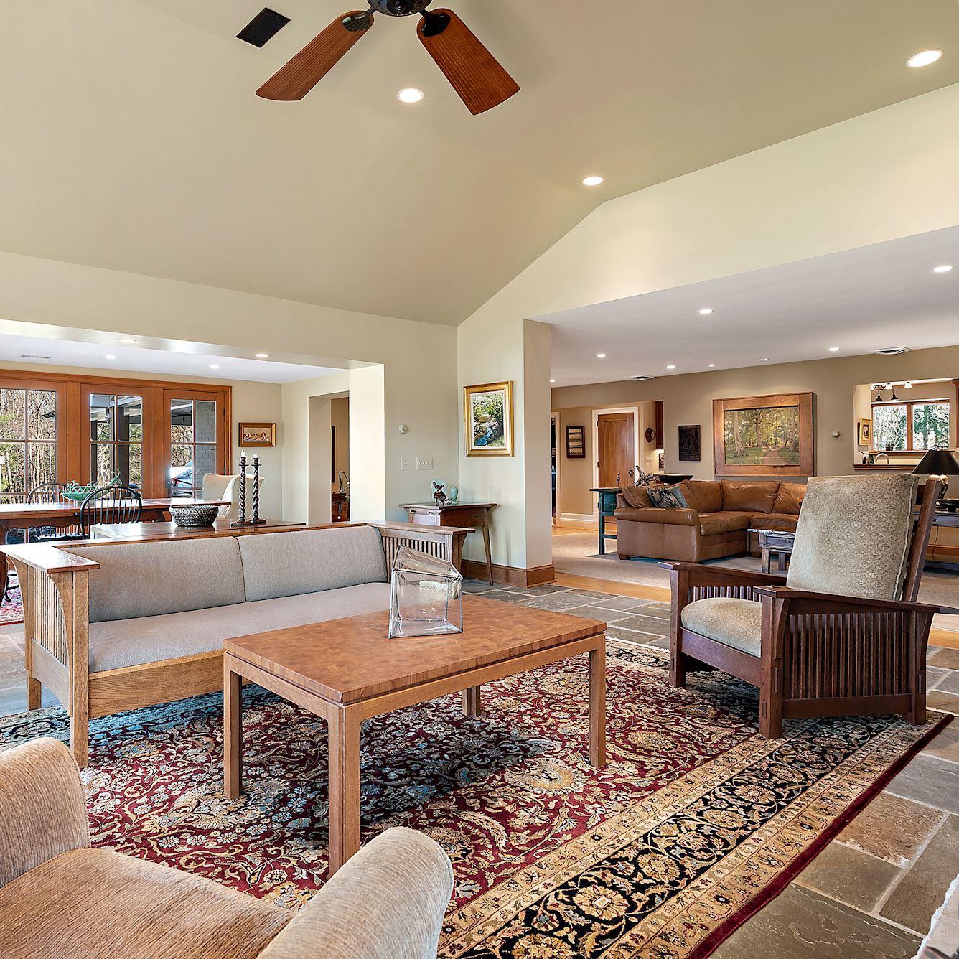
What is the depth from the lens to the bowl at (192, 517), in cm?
413.8
